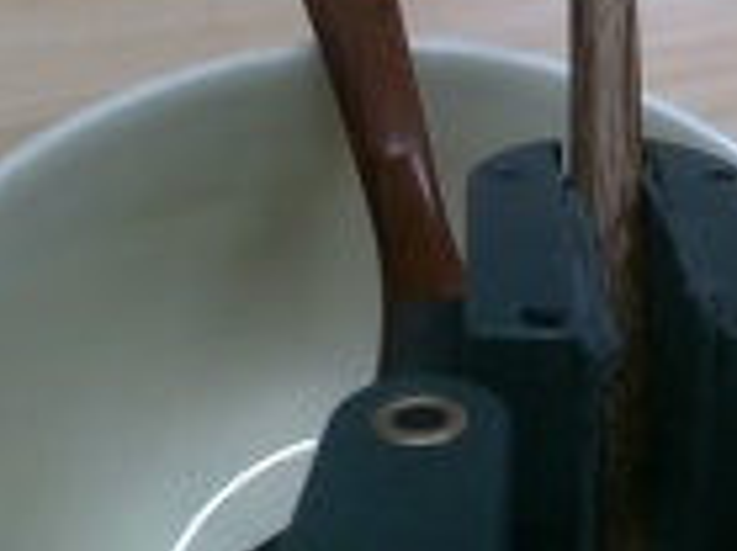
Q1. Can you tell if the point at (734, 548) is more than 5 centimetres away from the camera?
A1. yes

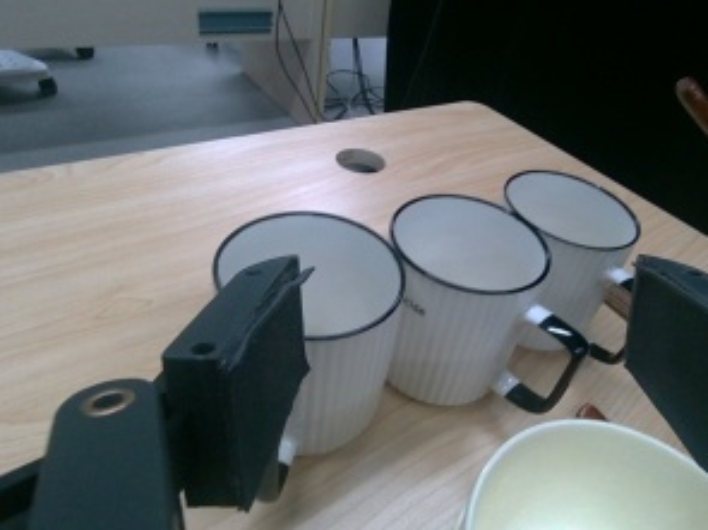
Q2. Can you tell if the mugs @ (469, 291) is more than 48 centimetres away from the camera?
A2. no

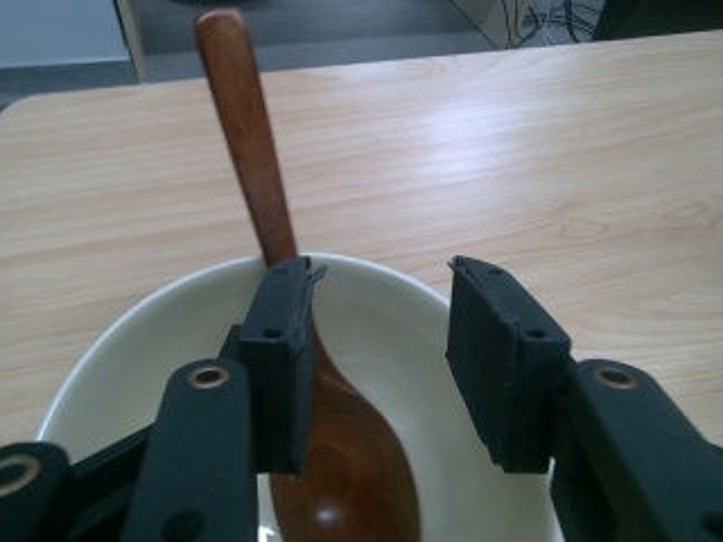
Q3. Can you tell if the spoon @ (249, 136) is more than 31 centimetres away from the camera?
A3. no

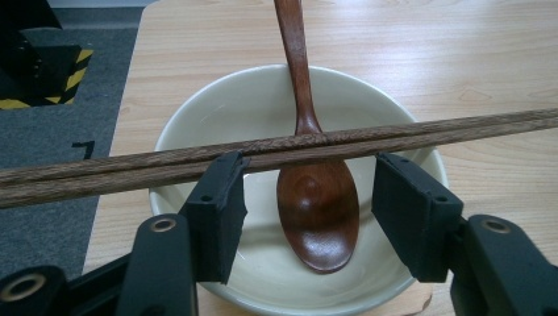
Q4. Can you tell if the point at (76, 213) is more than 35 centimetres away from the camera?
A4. yes

